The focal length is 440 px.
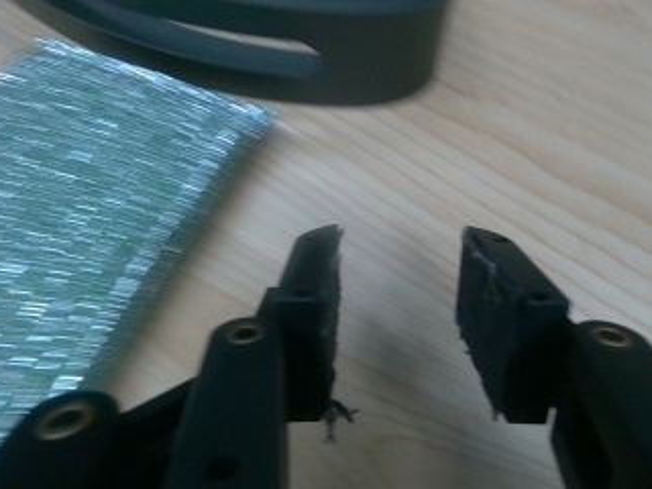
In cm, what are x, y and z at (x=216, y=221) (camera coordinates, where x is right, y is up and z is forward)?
(-3.5, 0.8, 14.6)

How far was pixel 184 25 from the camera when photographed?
0.184 meters

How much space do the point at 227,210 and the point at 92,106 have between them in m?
0.068

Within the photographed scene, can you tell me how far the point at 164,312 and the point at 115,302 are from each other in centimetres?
1.5

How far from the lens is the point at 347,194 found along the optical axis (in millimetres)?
151

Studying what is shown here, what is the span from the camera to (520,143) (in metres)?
0.162

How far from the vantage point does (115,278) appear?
0.136 m

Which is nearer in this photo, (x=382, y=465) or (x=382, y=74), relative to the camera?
(x=382, y=465)

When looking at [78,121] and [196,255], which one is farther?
[78,121]

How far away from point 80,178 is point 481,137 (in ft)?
0.465

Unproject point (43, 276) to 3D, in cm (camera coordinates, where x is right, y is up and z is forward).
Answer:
(-8.3, -0.9, 13.6)

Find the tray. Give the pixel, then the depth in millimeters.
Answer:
[333,62], 154 millimeters

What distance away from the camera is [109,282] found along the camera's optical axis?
136 millimetres

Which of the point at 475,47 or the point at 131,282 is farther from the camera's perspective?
the point at 475,47

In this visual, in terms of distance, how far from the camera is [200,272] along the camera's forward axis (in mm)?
137

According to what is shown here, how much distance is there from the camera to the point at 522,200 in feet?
0.493

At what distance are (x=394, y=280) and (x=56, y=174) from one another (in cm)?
11.7

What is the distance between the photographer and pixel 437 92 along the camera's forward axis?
17.3 centimetres
